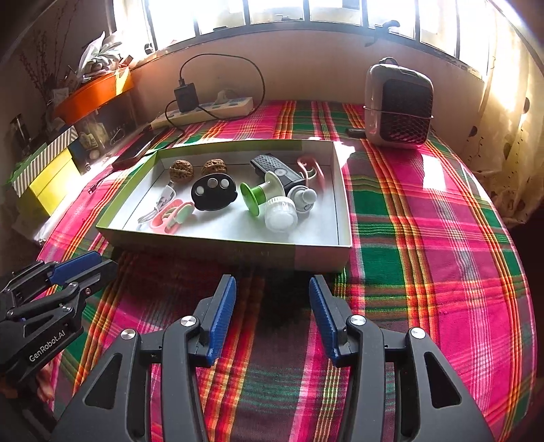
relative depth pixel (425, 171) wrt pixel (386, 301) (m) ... 0.101
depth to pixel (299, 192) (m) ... 0.185
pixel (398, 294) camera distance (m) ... 0.134
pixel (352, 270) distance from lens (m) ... 0.153
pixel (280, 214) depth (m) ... 0.166
